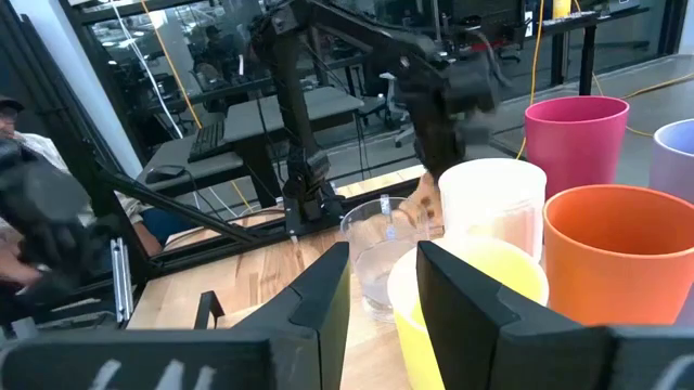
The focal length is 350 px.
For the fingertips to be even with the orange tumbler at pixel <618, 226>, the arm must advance 0.115m.
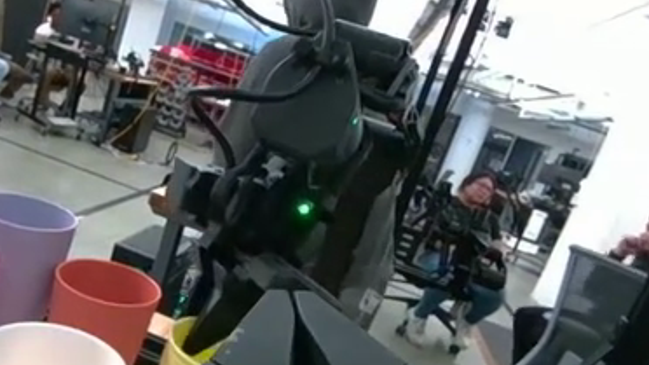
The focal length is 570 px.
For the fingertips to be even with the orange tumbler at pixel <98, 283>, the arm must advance 0.301m.
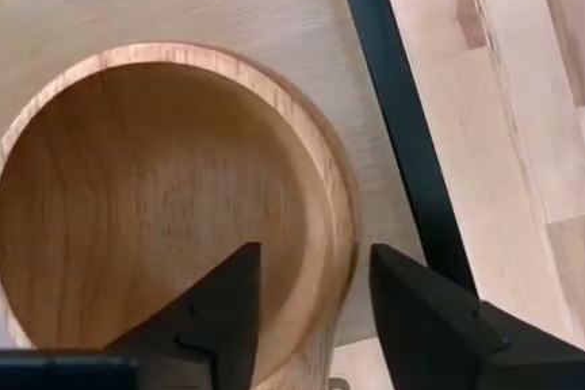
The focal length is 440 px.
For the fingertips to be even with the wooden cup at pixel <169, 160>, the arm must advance 0.028m.
